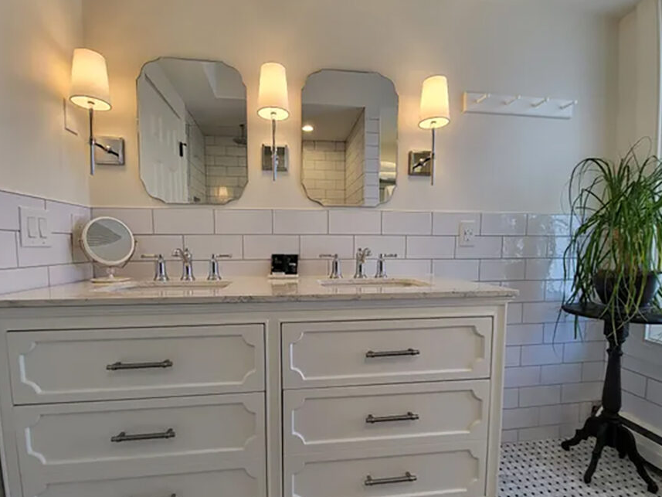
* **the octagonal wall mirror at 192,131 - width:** 41 centimetres
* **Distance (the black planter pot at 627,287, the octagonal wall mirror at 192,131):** 173 centimetres
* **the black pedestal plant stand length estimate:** 70 centimetres
